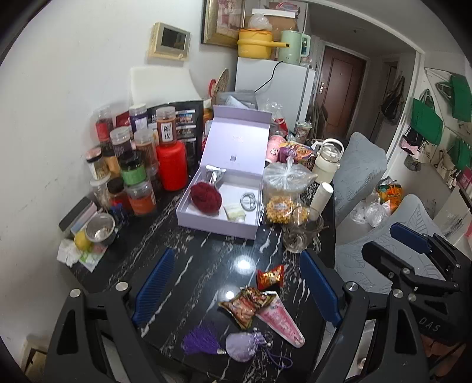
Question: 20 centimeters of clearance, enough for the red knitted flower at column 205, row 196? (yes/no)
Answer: yes

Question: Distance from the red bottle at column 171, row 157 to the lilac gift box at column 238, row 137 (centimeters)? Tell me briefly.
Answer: Looks like 26.0 centimeters.

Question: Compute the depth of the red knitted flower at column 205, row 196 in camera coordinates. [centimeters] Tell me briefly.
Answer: Maybe 51.7 centimeters.

